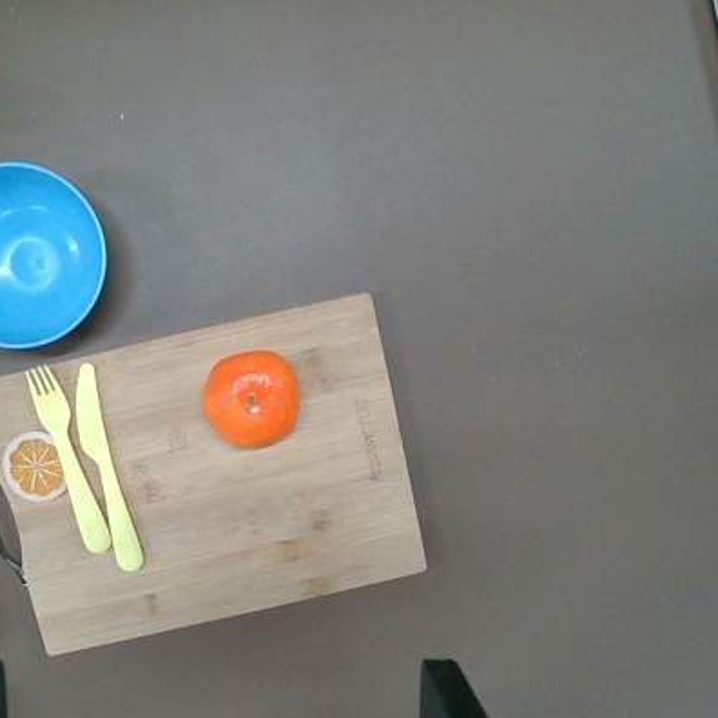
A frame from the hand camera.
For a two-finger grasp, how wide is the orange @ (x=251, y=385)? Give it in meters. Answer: 0.071 m
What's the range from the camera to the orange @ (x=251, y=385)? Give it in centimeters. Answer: 51.9 cm
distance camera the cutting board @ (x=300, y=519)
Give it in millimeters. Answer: 583 mm
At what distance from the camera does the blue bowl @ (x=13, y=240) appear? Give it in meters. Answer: 0.552 m
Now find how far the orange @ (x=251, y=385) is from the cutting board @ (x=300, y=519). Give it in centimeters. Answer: 13.2 cm
